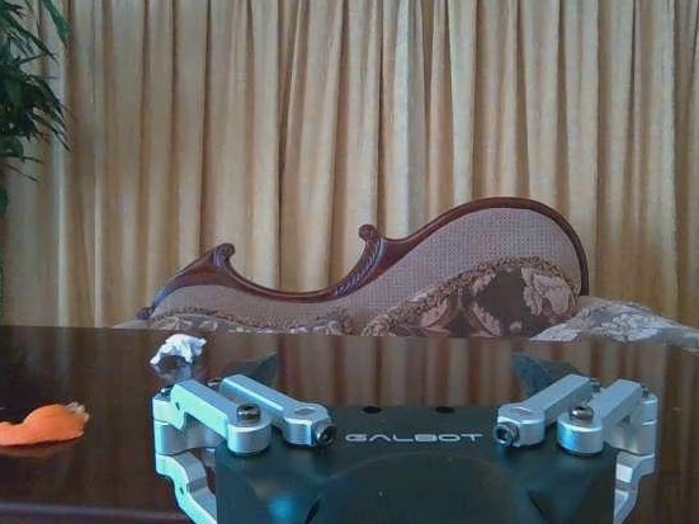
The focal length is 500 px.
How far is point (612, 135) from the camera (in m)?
2.336
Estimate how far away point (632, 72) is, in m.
2.325
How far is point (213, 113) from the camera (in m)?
2.455
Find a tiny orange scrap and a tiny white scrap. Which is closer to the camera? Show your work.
Tiny orange scrap: pixel (38, 424), depth ≈ 35.7 cm
Tiny white scrap: pixel (179, 348), depth ≈ 55.7 cm
Comparison: 35.7 < 55.7
Closer to the camera: tiny orange scrap
